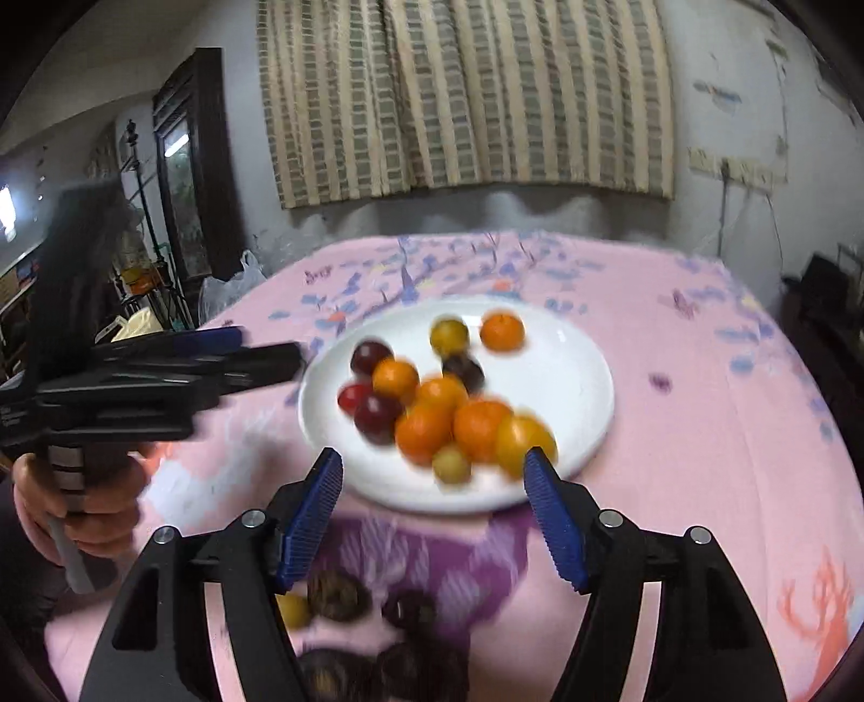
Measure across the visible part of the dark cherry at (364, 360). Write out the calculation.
True span ≈ 3.6 cm
Endpoints: (353, 371), (383, 342)
Span in the image = √((383 − 353)² + (371 − 342)²) = 42 px
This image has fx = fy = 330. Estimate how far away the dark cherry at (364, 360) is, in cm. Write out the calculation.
Depth = focal length × true span ÷ span in the image = 330 × 3.6 ÷ 42 = 28.3 cm
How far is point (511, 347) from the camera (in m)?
0.314
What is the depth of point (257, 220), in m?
1.363
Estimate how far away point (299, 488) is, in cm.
9.0
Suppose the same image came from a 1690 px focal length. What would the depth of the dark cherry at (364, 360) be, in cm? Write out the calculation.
Depth = focal length × true span ÷ span in the image = 1690 × 3.6 ÷ 42 = 144.9 cm
